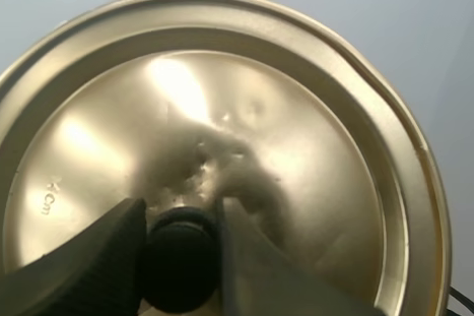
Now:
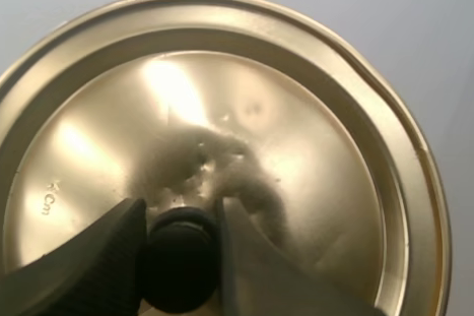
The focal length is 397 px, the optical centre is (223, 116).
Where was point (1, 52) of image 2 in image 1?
out of view
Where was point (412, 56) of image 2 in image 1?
[391, 73]
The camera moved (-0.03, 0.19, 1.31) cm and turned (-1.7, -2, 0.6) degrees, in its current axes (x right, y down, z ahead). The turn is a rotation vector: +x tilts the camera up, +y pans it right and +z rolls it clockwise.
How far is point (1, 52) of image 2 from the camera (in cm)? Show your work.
Match in image 1: out of view, so can't triangulate
Depth ≈ 36.8 cm
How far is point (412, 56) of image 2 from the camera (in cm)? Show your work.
Match in image 1: (391, 73)
Lens distortion: small
With the camera's turn undone = (391, 73) rotated by (1.7, 2, -0.6) degrees = (408, 58)
Parallax in x = 408 - 412 = -4 px, too small to triangulate
Depth ≈ 48.8 cm
